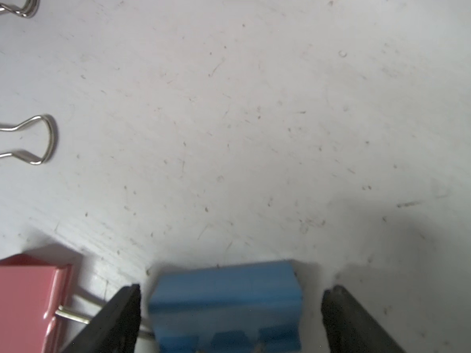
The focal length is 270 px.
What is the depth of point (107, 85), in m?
0.119
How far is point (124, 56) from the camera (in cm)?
12.1
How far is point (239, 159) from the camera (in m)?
0.114
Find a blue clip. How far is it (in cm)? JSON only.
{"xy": [219, 312], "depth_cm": 8.9}
